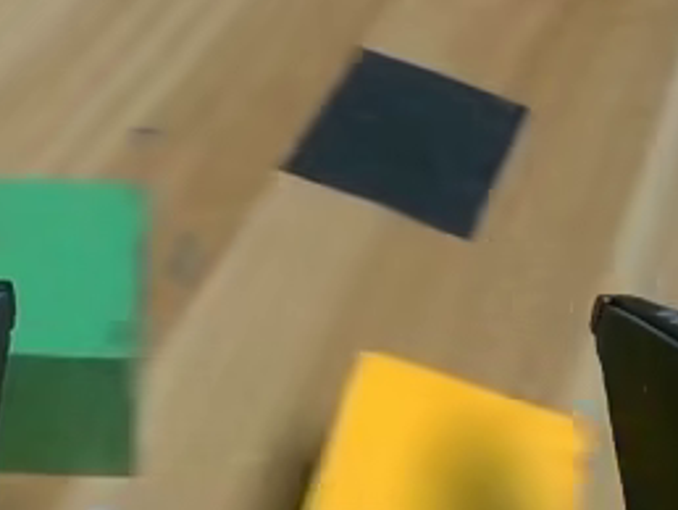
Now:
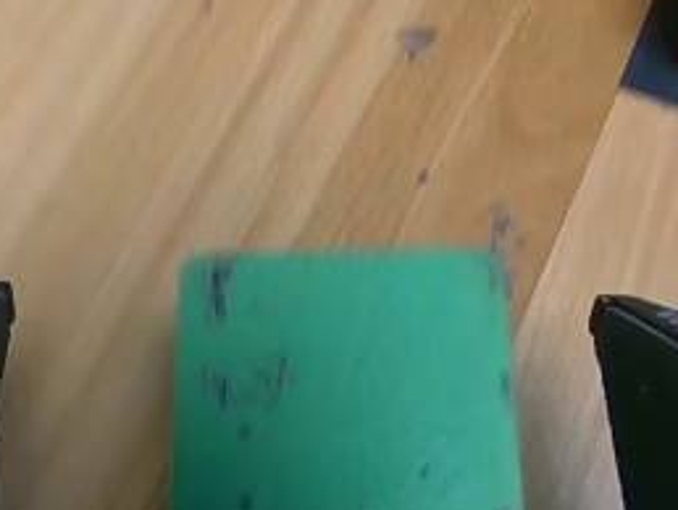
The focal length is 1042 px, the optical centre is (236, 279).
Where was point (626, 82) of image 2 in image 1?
[286, 168]
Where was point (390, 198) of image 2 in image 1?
hidden
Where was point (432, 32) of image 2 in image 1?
[157, 130]
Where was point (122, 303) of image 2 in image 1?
out of view
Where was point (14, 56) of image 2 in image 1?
out of view
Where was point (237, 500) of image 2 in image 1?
out of view
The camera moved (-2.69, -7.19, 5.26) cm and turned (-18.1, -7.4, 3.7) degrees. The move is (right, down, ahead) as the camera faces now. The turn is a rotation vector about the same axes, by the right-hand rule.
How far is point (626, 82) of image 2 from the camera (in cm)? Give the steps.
Same point in image 1: (286, 168)
Lens distortion: small
Without the rotation = (286, 168) rotated by (18.1, 7.4, -3.7) degrees = (415, -202)
Shift in y = -202 − 82 = -284 px
Pixels from centre = -202 − 279 = -481 px
Depth = (focal length × move down − pixels from centre × move ahead) / shift = (1042 × (-7.19) − (-481) × 5.26) / (-284) = (-7491.98 − (-2530.06)) / (-284) = -4961.92 / (-284) = 17.5 cm
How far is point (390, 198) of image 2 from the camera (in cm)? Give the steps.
Same point in image 1: hidden, so can't triangulate
Depth by eye ≈ 17.1 cm
